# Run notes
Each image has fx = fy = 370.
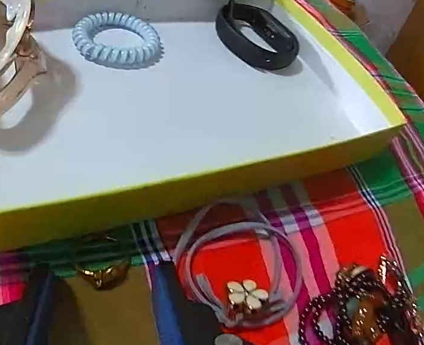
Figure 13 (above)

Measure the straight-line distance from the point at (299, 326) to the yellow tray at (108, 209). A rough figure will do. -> About 9cm apart.
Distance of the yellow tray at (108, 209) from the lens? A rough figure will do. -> Close to 12cm.
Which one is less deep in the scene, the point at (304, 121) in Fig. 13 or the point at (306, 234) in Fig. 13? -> The point at (306, 234) in Fig. 13, by the look of it.
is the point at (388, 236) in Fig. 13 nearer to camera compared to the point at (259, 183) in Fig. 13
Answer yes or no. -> no
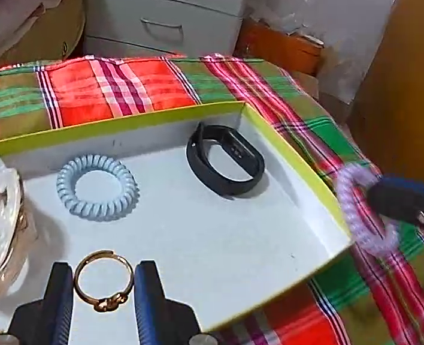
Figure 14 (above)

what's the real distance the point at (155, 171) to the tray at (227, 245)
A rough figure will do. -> Somewhere around 8cm.
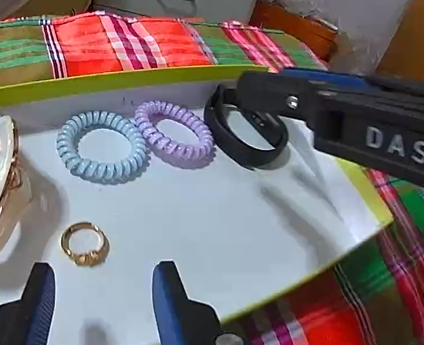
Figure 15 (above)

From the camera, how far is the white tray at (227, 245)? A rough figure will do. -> Somewhere near 20cm.
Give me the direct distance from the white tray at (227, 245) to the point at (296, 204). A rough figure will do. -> I'd say 7cm.
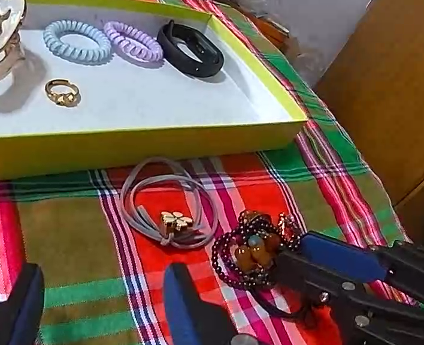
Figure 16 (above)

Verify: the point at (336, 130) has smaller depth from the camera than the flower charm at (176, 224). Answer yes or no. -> no
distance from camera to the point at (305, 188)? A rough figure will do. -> 29cm.
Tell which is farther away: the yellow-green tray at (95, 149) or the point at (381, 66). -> Probably the point at (381, 66).
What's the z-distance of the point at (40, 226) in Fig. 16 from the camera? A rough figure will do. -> The depth is 15cm.
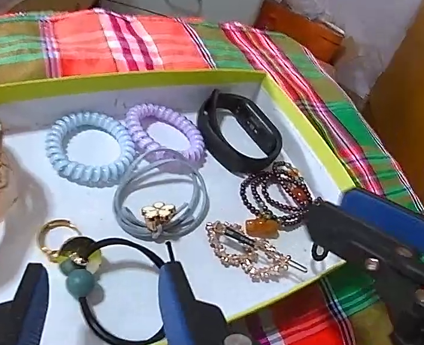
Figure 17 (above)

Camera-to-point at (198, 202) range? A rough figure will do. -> The point at (198, 202) sits about 21cm away.
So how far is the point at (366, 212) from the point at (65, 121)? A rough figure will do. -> Roughly 18cm in a straight line.
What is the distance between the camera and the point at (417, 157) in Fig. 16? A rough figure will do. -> Its depth is about 92cm.
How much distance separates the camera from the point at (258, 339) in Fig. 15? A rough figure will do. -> Roughly 17cm from the viewpoint.
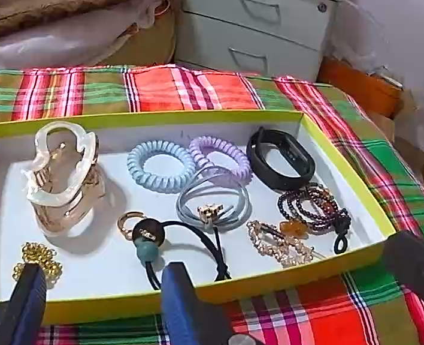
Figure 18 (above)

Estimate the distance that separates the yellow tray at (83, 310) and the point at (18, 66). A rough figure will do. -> 45cm
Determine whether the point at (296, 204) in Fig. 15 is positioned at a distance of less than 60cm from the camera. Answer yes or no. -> yes
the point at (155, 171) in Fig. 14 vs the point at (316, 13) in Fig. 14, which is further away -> the point at (316, 13) in Fig. 14
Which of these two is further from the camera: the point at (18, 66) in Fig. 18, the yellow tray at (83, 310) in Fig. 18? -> The point at (18, 66) in Fig. 18, I'd say.
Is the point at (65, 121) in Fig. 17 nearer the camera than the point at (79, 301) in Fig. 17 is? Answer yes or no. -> no
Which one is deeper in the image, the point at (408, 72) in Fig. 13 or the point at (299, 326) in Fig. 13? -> The point at (408, 72) in Fig. 13 sits farther back.
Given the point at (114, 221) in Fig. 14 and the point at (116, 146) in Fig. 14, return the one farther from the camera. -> The point at (116, 146) in Fig. 14 is the farther one.
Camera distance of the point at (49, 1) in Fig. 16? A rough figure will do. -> About 24cm from the camera.
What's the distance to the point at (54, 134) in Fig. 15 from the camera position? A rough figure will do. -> Around 20cm.
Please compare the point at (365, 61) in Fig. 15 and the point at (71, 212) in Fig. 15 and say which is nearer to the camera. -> The point at (71, 212) in Fig. 15 is closest.
